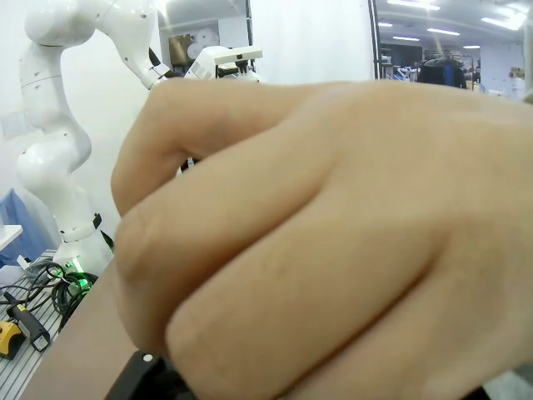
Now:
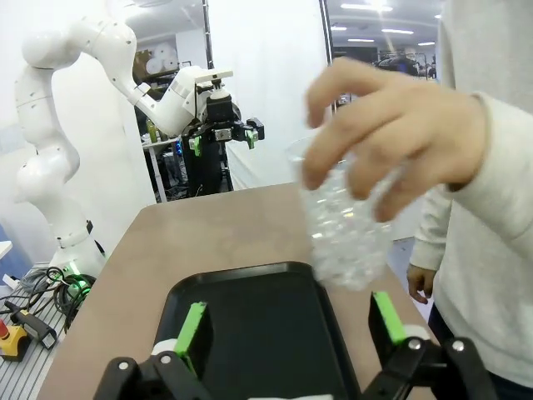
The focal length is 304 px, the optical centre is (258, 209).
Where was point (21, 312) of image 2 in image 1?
[17, 306]
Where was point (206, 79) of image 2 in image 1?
[229, 60]
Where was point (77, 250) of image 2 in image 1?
[82, 246]
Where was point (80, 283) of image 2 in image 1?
[81, 282]
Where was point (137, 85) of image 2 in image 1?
[154, 65]
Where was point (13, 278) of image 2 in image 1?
[27, 260]
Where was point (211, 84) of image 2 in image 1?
[235, 66]
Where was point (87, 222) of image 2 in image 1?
[95, 215]
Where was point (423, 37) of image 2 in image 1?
[469, 39]
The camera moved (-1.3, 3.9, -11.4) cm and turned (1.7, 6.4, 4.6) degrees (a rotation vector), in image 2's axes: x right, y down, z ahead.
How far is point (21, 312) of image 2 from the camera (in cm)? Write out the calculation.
Same point in image 1: (17, 306)
Lens distortion: too large to triangulate
Estimated depth ≈ 60.7 cm
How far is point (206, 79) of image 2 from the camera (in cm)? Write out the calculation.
Same point in image 1: (229, 60)
Lens distortion: too large to triangulate
Estimated depth ≈ 59.1 cm
